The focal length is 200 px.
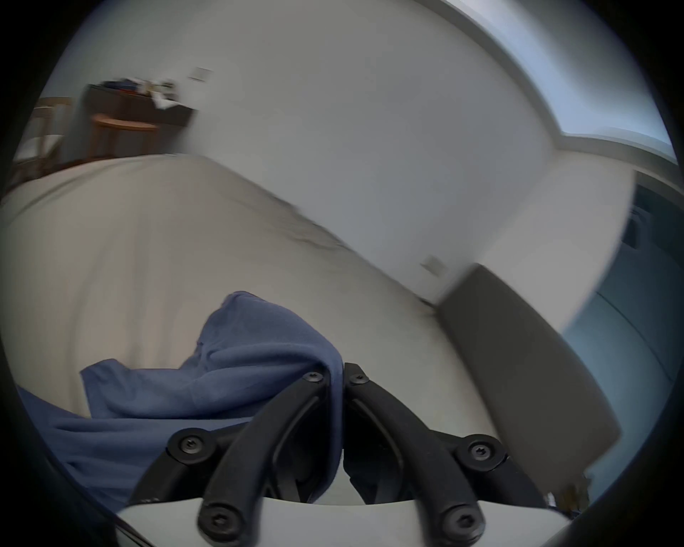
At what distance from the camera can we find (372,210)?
117.2cm

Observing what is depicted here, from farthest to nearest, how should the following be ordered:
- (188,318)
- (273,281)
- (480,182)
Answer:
(480,182) → (273,281) → (188,318)

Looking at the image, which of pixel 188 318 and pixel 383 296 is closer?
pixel 188 318

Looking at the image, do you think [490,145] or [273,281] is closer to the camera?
[273,281]

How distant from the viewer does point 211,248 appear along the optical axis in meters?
0.46

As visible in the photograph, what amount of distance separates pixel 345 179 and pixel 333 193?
10.5 cm

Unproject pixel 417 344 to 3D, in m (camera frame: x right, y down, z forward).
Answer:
(0.324, 0.301, 0.806)

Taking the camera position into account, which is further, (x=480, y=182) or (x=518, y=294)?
(x=480, y=182)

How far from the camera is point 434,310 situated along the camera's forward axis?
140.7 cm

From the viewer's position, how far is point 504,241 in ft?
3.77

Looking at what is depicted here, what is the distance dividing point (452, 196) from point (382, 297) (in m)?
0.81

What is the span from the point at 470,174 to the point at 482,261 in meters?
0.63

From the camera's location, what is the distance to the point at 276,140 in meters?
0.97

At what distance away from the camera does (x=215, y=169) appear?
89.3 cm

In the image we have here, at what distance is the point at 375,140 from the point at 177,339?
122.4 centimetres

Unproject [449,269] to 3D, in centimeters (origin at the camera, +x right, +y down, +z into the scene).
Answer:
(78.6, -3.7, 135.4)

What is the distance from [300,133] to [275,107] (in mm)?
236

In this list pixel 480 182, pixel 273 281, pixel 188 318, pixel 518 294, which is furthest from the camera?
pixel 480 182

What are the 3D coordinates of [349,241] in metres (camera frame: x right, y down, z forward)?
(0.044, -0.204, 1.261)

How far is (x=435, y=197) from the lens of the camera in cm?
112.7

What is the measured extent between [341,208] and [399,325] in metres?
0.74

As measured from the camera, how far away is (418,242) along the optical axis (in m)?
1.27

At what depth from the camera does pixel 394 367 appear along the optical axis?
0.58 m
